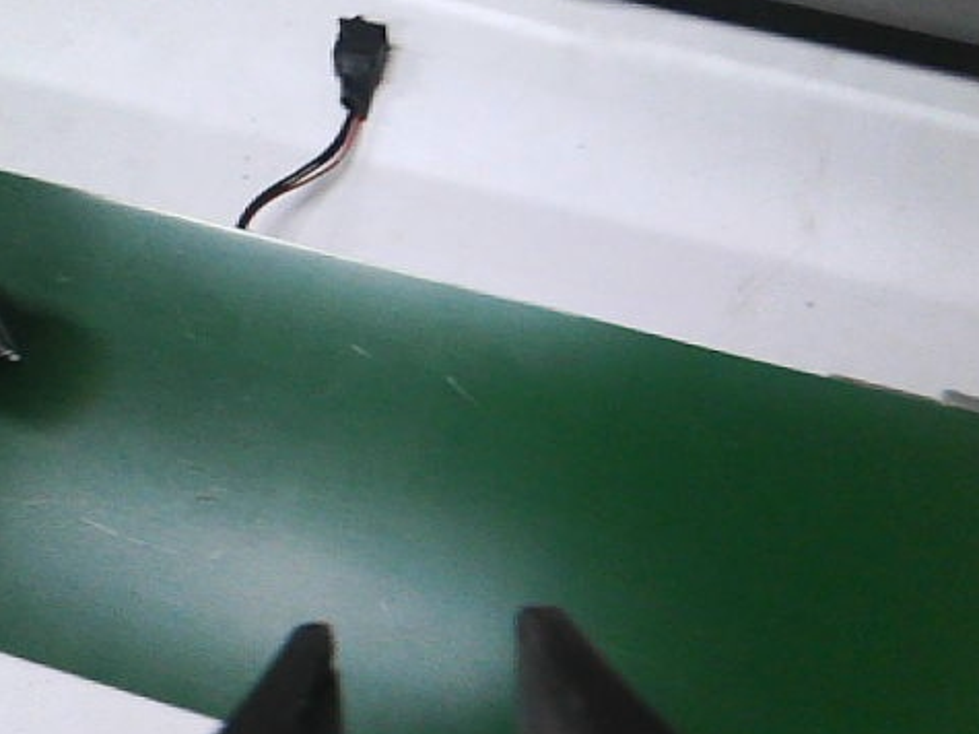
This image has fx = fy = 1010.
In the camera's picture, would you move the gripper up or down to point at the black plug? Up from the camera's view.
I want to know the distance between the gripper fingertips and the green conveyor belt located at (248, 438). 204 millimetres in a straight line.
How far does the black plug sit to either side of the jaws? It comes to 28 millimetres to the left.
Distance the end effector must still advance to draw level with the black plug? About 345 millimetres along the axis.
